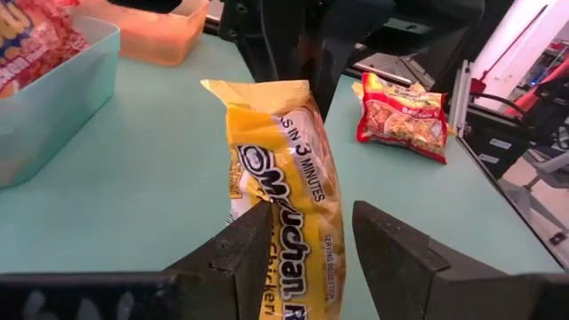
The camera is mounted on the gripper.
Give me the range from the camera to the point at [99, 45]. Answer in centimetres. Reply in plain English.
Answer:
The image puts the point at [99, 45] at a depth of 24.5 cm.
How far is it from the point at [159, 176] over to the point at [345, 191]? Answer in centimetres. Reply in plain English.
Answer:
Straight-line distance, the point at [159, 176] to the point at [345, 191]: 17.1 cm.
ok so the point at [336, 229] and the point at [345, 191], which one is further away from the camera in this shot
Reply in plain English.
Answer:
When the point at [336, 229] and the point at [345, 191] are compared by camera distance, the farther is the point at [345, 191].
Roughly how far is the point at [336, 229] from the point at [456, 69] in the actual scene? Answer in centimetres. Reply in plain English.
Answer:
The distance from the point at [336, 229] to the point at [456, 69] is 56.7 cm.
